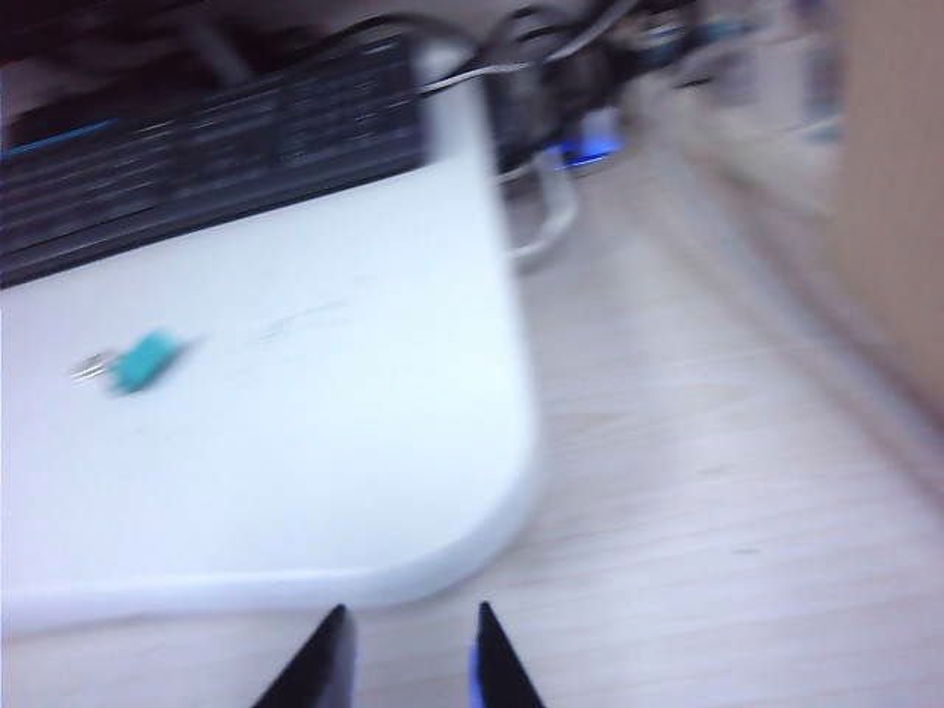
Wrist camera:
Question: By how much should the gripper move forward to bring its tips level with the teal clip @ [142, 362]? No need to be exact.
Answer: 0.16 metres

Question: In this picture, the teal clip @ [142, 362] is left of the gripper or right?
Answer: Left

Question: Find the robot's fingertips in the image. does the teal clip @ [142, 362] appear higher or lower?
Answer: Higher

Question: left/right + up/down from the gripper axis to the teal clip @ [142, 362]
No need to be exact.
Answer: 0.13 metres to the left / 0.06 metres down

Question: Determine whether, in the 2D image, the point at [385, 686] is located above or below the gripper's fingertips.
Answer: Below

